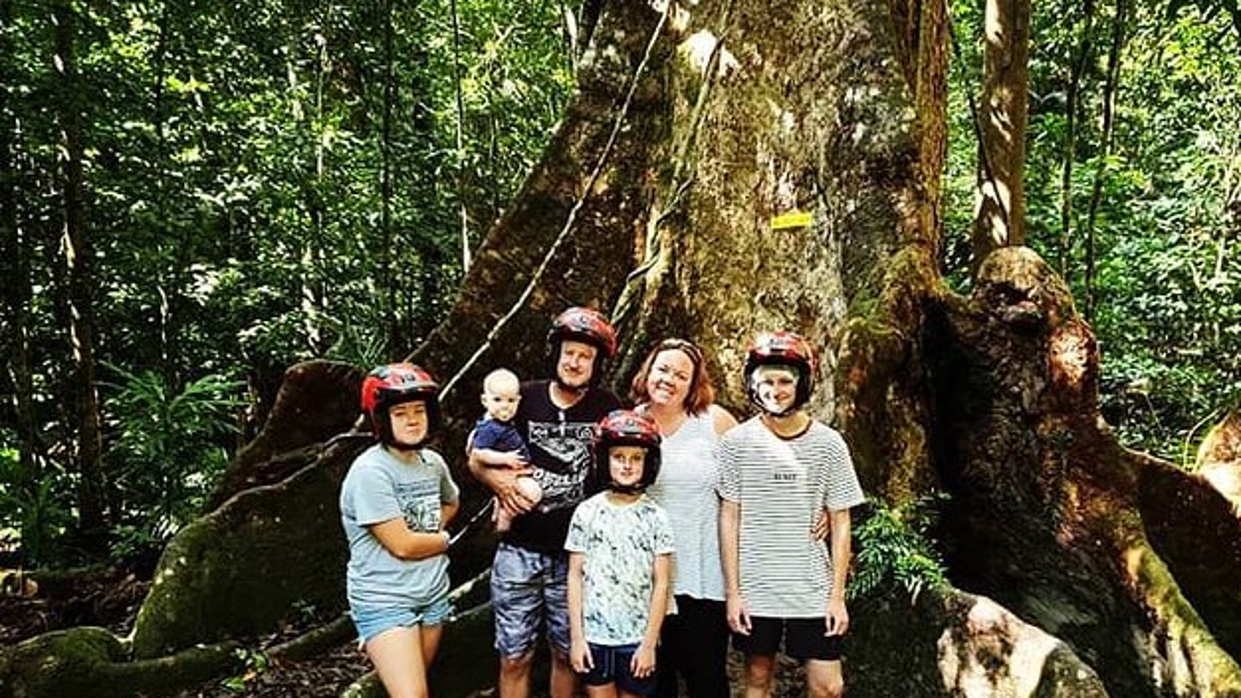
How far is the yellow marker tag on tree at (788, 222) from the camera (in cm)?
586.7
